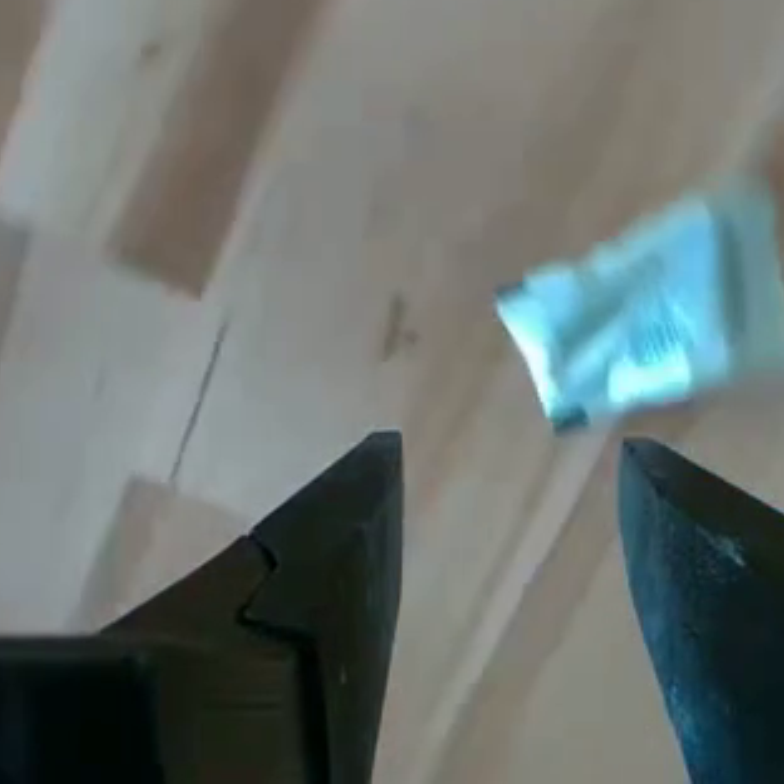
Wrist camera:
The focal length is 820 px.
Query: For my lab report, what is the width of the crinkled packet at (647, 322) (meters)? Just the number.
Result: 0.036
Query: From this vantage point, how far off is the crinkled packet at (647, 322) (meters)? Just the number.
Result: 0.165
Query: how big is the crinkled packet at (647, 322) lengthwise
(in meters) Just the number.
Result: 0.056
